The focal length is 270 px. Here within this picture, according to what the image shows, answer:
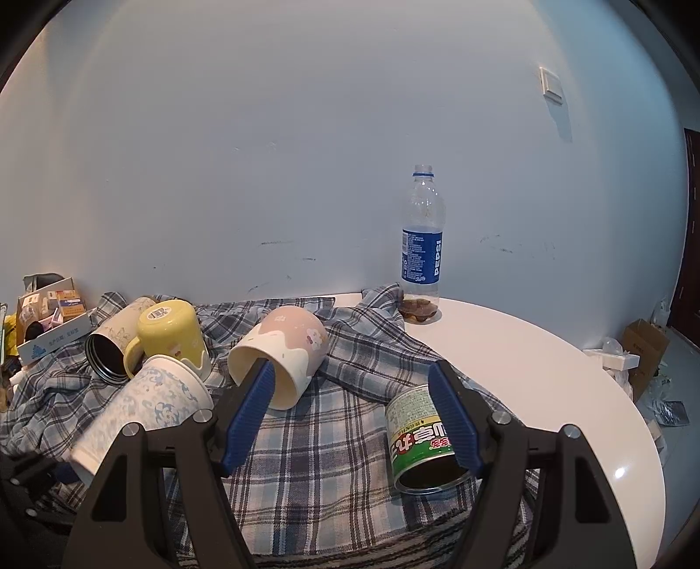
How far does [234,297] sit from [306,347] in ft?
0.996

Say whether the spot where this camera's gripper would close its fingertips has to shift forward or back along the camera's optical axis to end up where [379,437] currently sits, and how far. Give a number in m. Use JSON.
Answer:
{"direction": "forward", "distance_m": 0.088}

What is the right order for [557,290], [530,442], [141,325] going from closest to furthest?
[530,442] < [141,325] < [557,290]

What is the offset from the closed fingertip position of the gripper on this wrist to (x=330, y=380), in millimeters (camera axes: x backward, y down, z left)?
(-168, 65, 23)

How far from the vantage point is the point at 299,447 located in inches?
8.32

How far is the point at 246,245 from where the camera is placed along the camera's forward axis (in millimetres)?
461

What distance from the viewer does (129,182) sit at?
0.361 m

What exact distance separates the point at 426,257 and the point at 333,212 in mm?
189

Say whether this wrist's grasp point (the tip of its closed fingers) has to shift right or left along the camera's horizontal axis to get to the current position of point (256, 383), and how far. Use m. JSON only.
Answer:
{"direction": "left", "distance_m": 0.035}

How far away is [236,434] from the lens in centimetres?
6.8

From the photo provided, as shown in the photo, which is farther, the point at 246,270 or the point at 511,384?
the point at 246,270

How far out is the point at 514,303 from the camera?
24.54 inches

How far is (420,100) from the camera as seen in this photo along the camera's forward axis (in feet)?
1.311

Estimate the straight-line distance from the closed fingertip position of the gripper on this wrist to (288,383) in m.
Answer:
0.128

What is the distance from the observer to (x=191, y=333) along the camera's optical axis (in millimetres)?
271

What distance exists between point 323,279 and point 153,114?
486 millimetres

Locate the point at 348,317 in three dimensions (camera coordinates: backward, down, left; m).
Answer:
(-0.373, 0.035, 0.000)

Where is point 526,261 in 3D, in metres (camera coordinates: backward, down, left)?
(-0.578, -0.077, -0.453)

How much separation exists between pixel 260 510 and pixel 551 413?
0.998 ft

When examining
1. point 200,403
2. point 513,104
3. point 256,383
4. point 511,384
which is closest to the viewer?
point 256,383

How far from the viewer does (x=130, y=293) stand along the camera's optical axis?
17.54 inches

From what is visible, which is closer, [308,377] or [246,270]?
[308,377]

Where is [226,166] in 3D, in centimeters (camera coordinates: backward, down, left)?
(-39.9, -22.0, 21.3)

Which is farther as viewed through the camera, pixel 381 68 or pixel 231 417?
pixel 381 68

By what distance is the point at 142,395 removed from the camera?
151 millimetres

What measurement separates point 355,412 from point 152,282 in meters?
0.480

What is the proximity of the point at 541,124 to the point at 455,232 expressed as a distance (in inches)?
15.57
